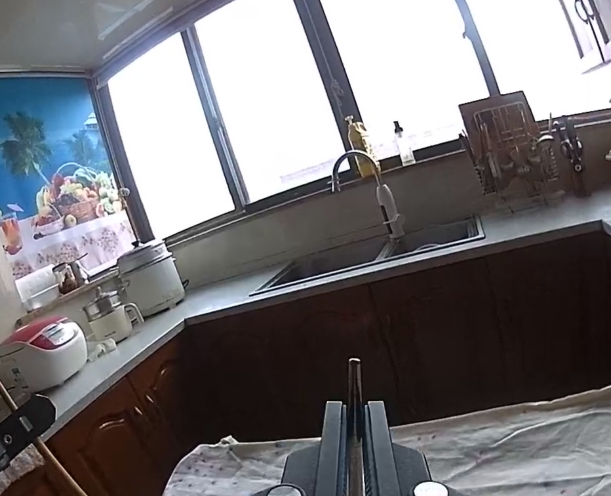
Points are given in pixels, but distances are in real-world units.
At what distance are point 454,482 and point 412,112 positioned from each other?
5.446 ft

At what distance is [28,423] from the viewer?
0.17m

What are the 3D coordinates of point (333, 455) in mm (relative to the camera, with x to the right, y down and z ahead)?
(6, 47, 87)

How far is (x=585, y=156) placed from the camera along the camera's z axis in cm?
130.4

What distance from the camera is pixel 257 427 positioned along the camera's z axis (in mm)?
1499

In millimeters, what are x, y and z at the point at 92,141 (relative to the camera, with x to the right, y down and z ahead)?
(-1245, -653, 2166)

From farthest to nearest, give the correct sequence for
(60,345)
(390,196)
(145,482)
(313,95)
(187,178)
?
(187,178)
(313,95)
(390,196)
(60,345)
(145,482)

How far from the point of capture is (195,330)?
1.48 meters

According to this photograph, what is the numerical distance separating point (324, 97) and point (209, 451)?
168.3cm

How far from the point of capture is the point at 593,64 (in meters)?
1.19

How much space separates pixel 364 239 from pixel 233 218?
710mm

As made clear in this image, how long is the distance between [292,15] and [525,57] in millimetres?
1108

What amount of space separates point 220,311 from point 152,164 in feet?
4.19

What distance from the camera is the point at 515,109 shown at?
1332 mm

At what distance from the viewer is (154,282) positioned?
1765 millimetres

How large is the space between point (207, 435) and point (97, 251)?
46.29 inches

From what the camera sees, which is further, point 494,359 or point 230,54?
point 230,54

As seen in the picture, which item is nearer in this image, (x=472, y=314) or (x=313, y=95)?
(x=472, y=314)

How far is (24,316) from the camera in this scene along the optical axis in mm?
1405

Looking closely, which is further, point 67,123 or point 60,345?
point 67,123

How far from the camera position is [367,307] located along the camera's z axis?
1244mm

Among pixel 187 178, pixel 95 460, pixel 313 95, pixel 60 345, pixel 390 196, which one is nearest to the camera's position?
pixel 95 460

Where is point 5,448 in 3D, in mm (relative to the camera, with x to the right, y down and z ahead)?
(-150, 88, 147)
